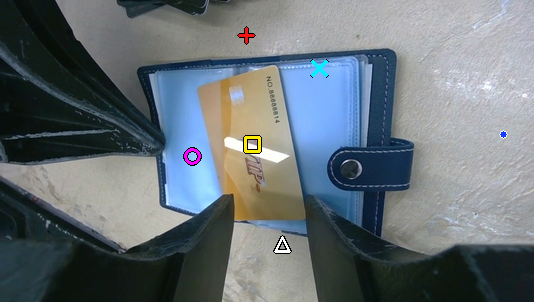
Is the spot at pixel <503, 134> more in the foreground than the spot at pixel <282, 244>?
Yes.
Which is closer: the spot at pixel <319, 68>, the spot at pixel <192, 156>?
The spot at pixel <319, 68>.
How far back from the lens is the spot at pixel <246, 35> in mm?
157 millimetres.
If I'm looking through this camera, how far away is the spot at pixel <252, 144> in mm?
158 millimetres.
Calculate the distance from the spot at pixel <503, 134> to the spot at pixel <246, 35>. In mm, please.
137 millimetres.
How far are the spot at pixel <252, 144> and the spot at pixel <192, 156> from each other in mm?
49 millimetres.
